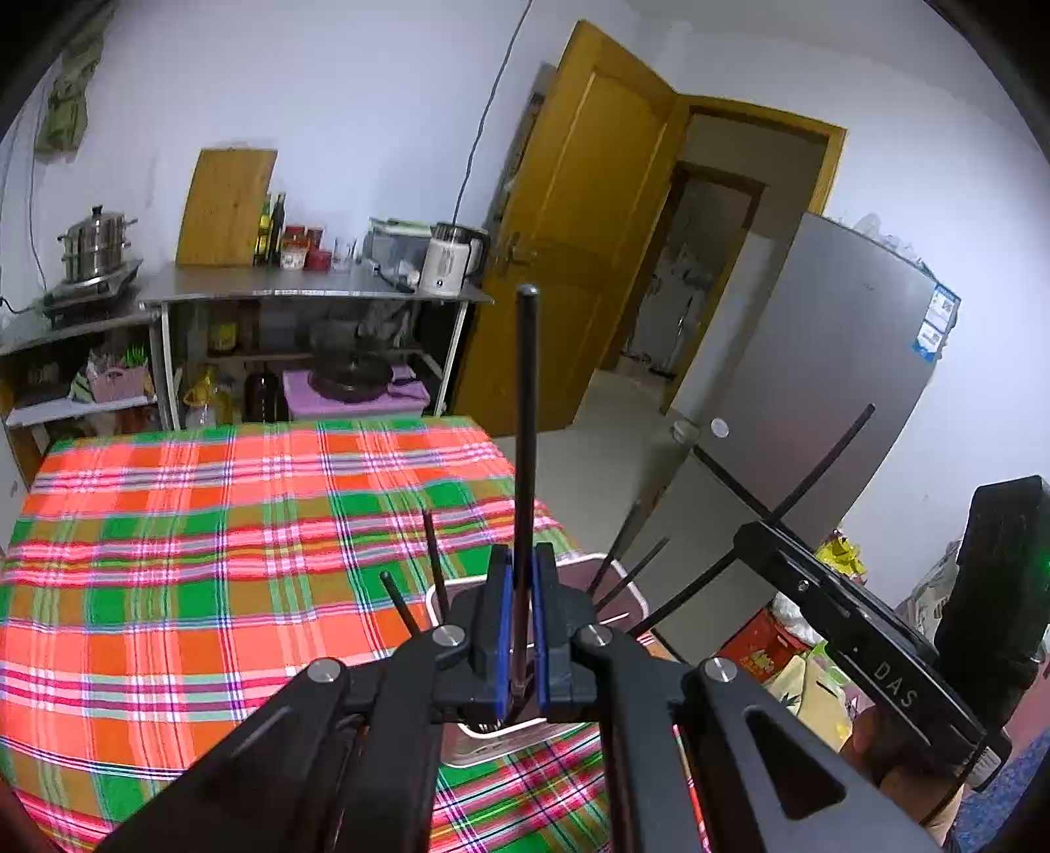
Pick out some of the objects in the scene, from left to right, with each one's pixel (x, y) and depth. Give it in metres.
wooden cutting board: [222, 210], 0.907 m
black frying pan: [359, 377], 1.315 m
white electric kettle: [456, 254], 1.167 m
white plastic basket: [462, 746], 0.212 m
wooden door: [589, 191], 1.369 m
red cardboard box: [762, 647], 1.024 m
gray refrigerator: [848, 323], 0.693 m

